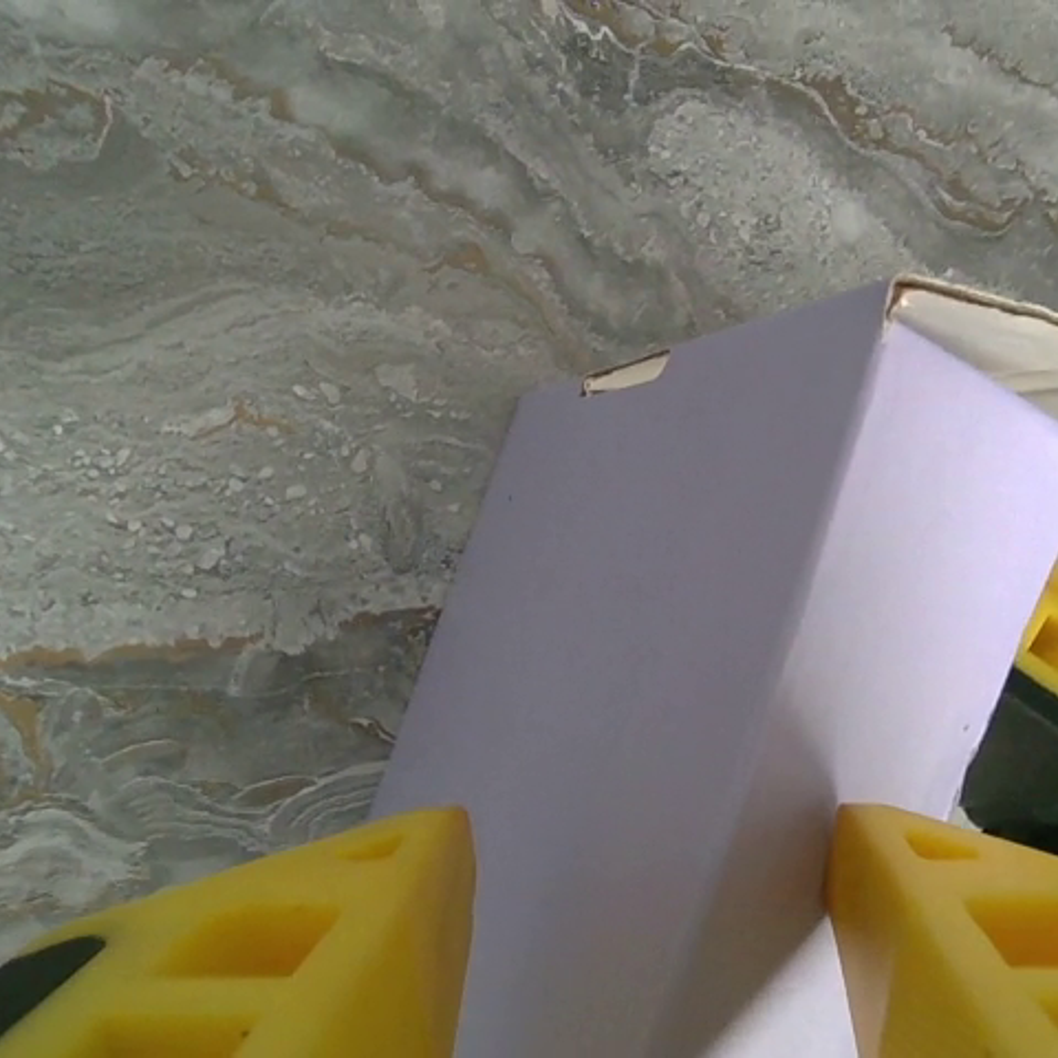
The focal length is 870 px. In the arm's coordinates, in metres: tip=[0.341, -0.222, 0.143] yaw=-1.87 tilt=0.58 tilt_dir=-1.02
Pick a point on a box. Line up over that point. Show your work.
Box: pixel (737, 596)
Spot straight below the gripper: (649, 855)
Error right in the picture ≈ 0.009 m
Error up in the picture ≈ 0.027 m
Picture right, in the arm's axes = (cos(yaw), sin(yaw)) = (cos(-1.87), sin(-1.87)) = (-0.295, -0.956)
Picture up, in the arm's axes = (-sin(yaw), cos(yaw)) = (0.956, -0.295)
Move = error right * picture right + error up * picture up = 0.009 * (-0.295, -0.956) + 0.027 * (0.956, -0.295) = (0.023, -0.017) m
Target = tip + move = (0.341, -0.222) + (0.023, -0.017) = (0.364, -0.239) m
Distance to move = sqrt(0.023^2 + (-0.017)^2) = 0.029 m
Lined up before moving (within 0.02 m)? 0.029 >= 0.02, so no
